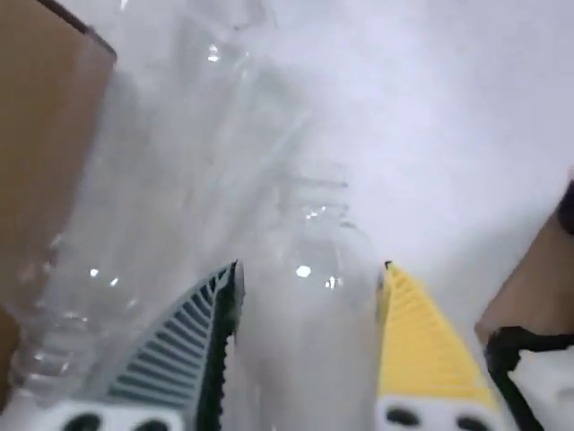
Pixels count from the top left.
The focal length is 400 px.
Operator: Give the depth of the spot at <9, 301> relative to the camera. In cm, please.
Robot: 14.9 cm.
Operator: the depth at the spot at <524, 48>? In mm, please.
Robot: 137 mm.
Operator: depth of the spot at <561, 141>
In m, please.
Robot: 0.136 m.
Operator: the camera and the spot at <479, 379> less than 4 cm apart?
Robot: No.
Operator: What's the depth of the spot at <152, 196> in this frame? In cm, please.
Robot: 14.6 cm.
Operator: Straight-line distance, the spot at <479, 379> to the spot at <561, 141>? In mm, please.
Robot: 93 mm.
